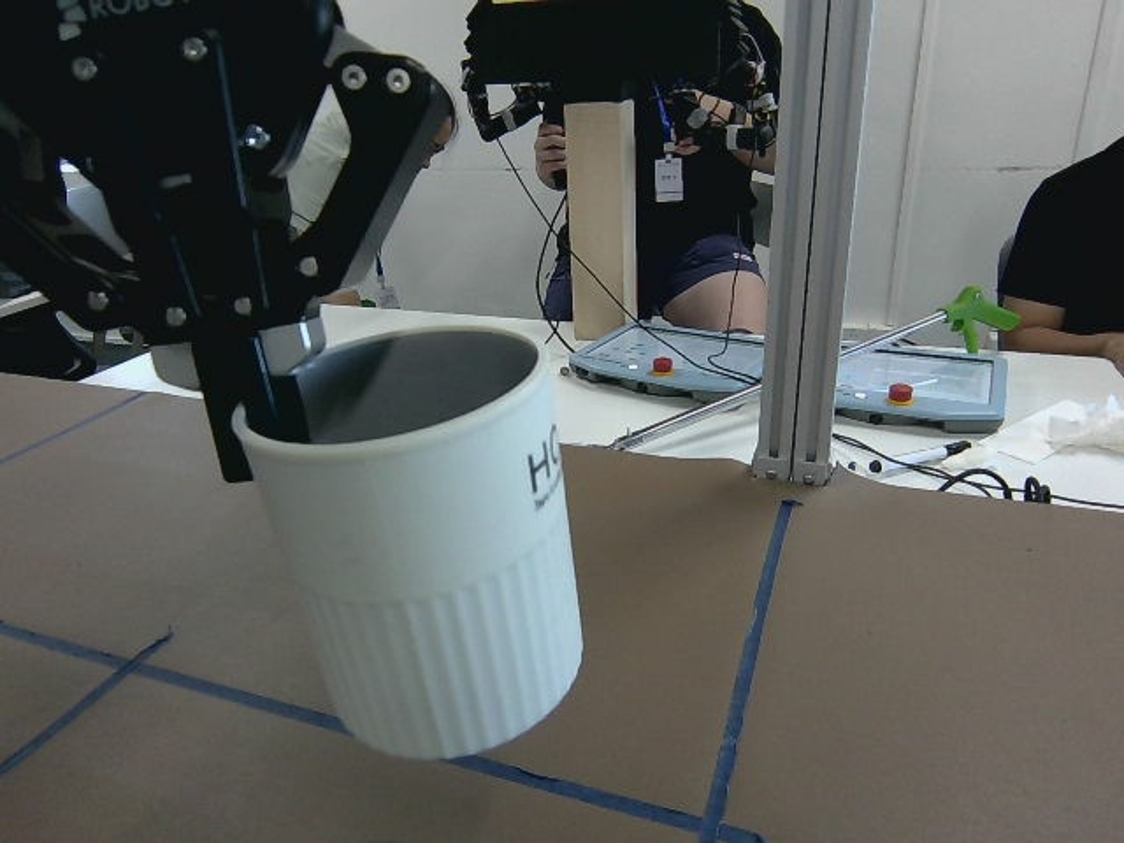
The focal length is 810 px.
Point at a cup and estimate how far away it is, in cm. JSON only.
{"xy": [418, 522], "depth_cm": 23.0}
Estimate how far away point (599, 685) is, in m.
0.516
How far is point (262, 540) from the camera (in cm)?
69.2
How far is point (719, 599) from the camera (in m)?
0.591
